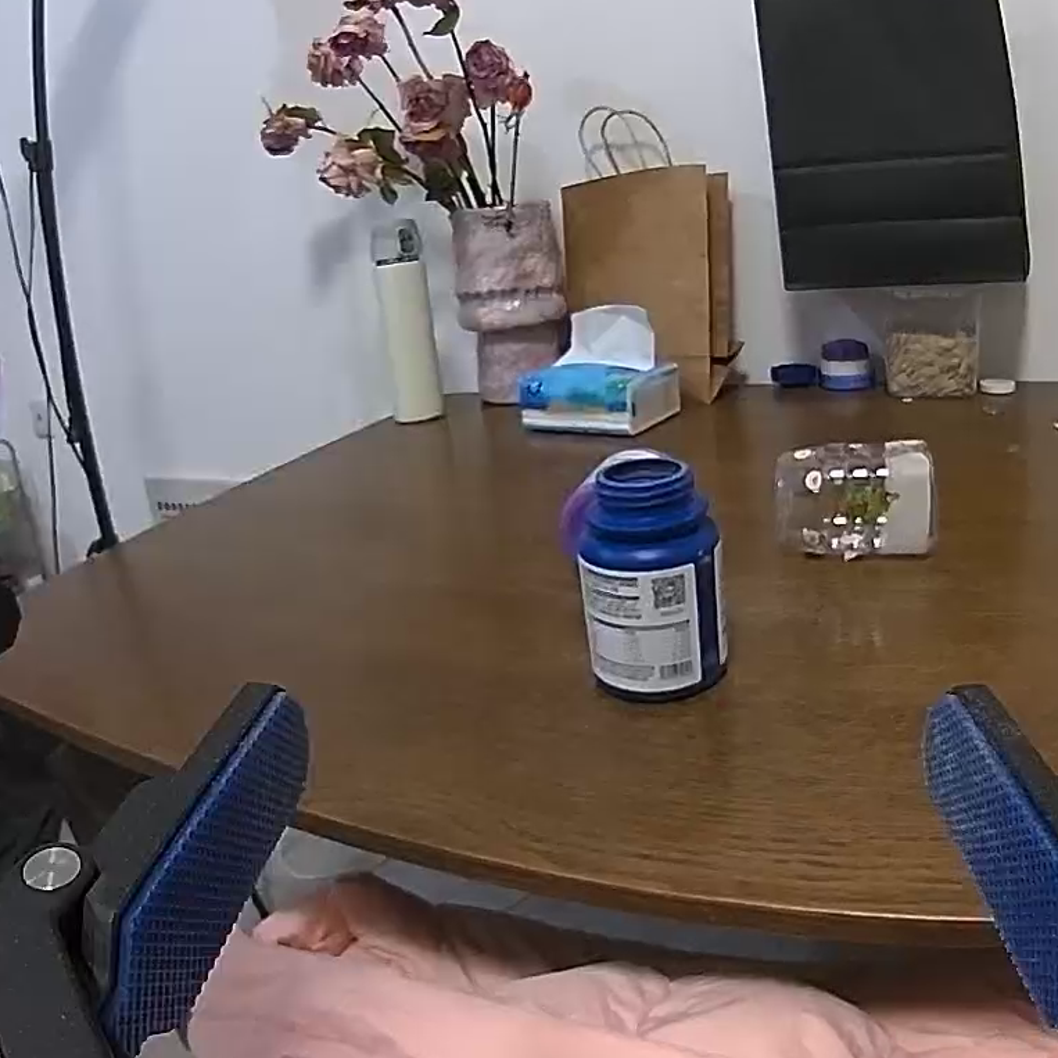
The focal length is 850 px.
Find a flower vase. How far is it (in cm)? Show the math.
Location: (509, 275)
Endpoints: (459, 307), (564, 300)
Span in the image = √((564 − 459)² + (307 − 300)²) = 105 px
Physical span ≈ 12.7 cm
Depth = focal length × physical span ÷ span in the image = 850 × 12.7 ÷ 105 = 102.8 cm
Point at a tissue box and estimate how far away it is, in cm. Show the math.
Location: (571, 394)
Endpoints: (519, 396), (679, 400)
Span in the image = √((679 − 519)² + (400 − 396)²) = 160 px
Physical span ≈ 16.5 cm
Depth = focal length × physical span ÷ span in the image = 850 × 16.5 ÷ 160 = 87.7 cm
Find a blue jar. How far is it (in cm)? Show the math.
Location: (648, 551)
Endpoints: (639, 451), (661, 701)
Span in the image = √((661 − 639)² + (701 − 451)²) = 251 px
Physical span ≈ 11.2 cm
Depth = focal length × physical span ÷ span in the image = 850 × 11.2 ÷ 251 = 37.9 cm
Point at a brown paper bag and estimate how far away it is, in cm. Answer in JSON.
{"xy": [648, 237], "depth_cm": 95.0}
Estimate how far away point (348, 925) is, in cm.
43.6
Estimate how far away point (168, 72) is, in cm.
123.0
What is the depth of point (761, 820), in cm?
28.5
